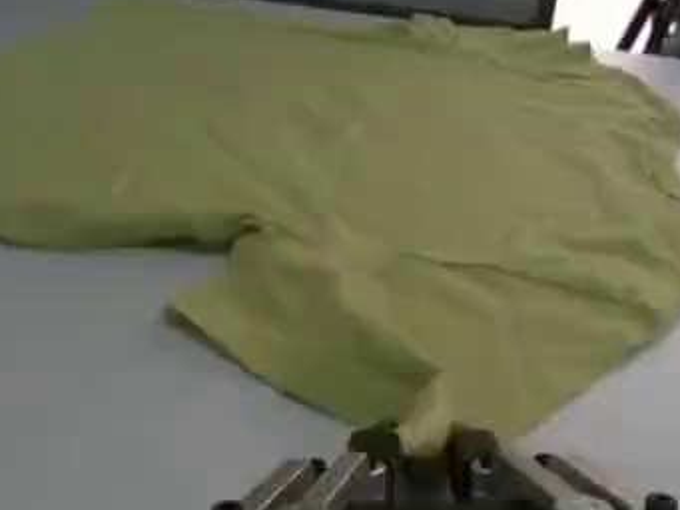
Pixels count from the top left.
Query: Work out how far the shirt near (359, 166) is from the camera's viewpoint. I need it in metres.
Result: 0.398 metres
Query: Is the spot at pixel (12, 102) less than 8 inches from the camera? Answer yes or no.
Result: No
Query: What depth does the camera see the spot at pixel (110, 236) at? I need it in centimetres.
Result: 32.6 centimetres
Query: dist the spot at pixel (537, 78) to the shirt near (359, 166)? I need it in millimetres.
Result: 223 millimetres
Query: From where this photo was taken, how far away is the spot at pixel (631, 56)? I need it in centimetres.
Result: 60.3 centimetres
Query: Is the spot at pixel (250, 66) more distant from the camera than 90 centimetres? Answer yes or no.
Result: No
